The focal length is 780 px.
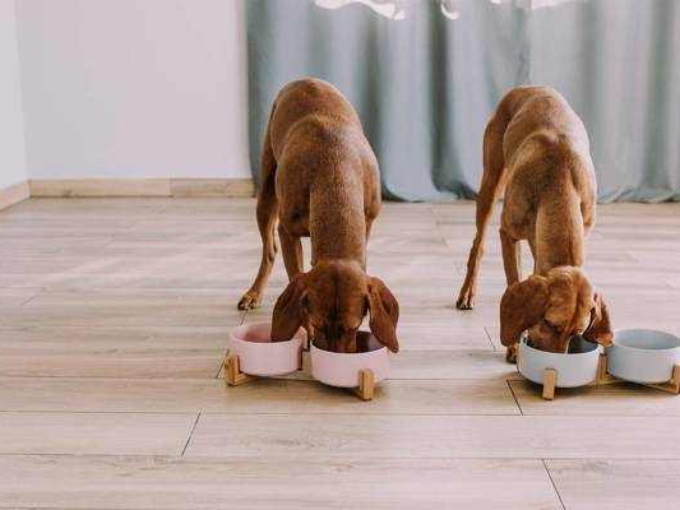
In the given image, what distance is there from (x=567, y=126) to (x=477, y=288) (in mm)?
822

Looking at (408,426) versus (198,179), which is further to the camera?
(198,179)

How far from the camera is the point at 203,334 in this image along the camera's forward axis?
2508 mm

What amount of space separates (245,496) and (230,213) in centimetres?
317

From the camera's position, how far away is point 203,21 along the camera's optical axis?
4.92 metres

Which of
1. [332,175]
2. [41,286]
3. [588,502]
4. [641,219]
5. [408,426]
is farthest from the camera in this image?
[641,219]

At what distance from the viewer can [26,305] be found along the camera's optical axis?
2.80 metres

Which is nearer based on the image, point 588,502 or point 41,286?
point 588,502

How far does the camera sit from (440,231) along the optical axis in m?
4.13

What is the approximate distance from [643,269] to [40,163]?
3.77m

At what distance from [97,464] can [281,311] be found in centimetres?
54

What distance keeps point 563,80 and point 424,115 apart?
0.90 metres

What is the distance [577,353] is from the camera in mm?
2063

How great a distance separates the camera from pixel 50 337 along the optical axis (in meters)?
2.47

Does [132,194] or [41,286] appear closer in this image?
[41,286]

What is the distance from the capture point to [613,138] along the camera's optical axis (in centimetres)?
491

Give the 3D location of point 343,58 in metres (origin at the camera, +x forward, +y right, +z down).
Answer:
(4.81, 0.02, -1.22)

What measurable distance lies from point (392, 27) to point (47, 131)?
2.31 m

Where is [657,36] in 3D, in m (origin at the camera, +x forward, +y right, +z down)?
(4.79, 1.97, -1.36)

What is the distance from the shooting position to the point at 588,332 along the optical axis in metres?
1.96

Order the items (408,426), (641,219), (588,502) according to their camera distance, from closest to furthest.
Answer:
1. (588,502)
2. (408,426)
3. (641,219)

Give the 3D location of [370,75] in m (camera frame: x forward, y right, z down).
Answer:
(4.87, 0.19, -1.13)

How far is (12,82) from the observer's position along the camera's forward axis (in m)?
4.86
